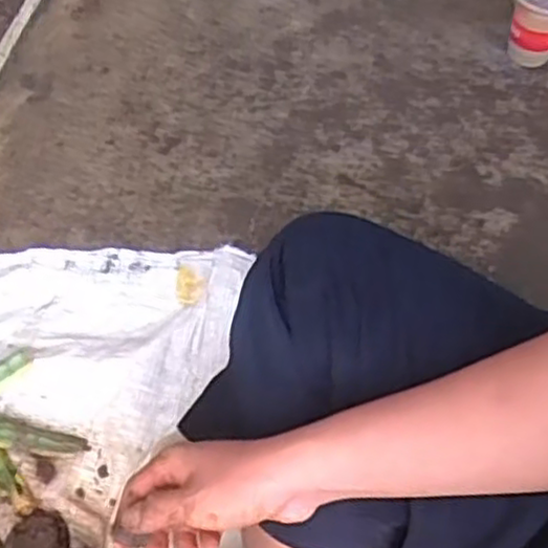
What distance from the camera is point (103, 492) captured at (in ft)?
2.38

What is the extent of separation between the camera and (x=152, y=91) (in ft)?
3.42

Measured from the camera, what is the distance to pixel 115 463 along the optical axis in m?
0.74

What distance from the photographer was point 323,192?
3.092 ft

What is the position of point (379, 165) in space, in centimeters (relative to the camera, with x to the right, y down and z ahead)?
(13.5, -14.2, 97.2)

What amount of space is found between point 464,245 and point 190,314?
33.7 centimetres

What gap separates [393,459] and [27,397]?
1.487 feet

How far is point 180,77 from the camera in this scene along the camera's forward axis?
1053mm

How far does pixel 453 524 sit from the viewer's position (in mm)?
521

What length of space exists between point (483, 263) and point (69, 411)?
498 mm

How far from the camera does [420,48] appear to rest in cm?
110.5

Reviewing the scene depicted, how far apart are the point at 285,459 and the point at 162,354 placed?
34.1cm

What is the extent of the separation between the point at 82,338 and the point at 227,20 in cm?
57.1

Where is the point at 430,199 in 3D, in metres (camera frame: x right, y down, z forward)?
(0.191, -0.094, 0.939)

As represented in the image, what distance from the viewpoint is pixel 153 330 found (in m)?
0.82

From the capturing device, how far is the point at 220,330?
2.591 ft

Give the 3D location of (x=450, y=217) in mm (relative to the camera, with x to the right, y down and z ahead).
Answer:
(212, -71, 930)
